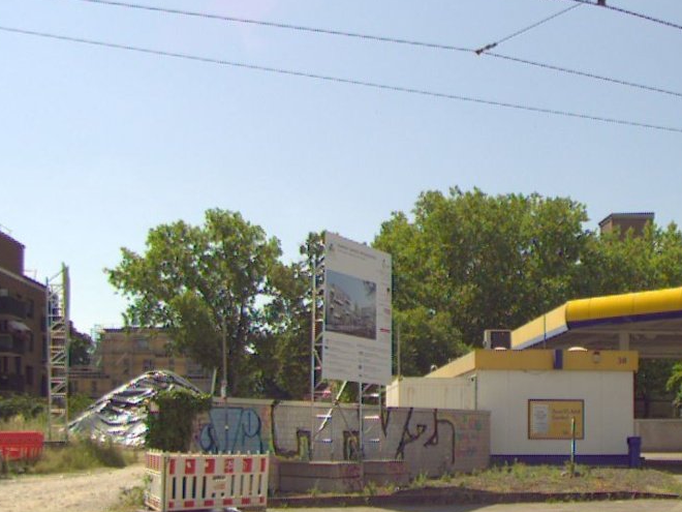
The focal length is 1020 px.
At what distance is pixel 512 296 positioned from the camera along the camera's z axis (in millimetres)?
72431

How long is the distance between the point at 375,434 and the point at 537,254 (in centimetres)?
5352

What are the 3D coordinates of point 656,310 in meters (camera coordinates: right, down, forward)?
(9.84, 1.61, 31.12)

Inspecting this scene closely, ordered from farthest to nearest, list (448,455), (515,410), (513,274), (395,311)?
(513,274) → (395,311) → (515,410) → (448,455)

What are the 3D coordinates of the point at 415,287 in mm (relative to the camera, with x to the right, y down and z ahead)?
(5314, 2105, 70742)

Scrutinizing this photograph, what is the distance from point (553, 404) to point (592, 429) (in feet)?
4.92

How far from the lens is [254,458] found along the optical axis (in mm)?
18687

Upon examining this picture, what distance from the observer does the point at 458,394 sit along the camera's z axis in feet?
104

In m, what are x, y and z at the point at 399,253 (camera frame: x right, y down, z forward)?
(4.34, -0.06, 74.10)

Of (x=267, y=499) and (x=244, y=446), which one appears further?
(x=244, y=446)

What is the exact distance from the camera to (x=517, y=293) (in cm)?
7043

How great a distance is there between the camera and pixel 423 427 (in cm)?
2733

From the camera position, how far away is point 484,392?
1249 inches

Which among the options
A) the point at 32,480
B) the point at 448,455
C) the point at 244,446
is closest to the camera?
the point at 244,446

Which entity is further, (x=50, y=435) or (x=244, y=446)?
(x=50, y=435)

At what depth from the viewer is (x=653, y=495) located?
69.4ft

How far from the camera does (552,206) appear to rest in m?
73.3

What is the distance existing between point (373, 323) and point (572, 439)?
11086mm

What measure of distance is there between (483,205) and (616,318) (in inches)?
1605

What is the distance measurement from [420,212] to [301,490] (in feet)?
187

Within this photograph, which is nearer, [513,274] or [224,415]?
[224,415]

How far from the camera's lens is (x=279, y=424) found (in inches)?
867

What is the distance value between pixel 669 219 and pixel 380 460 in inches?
2310
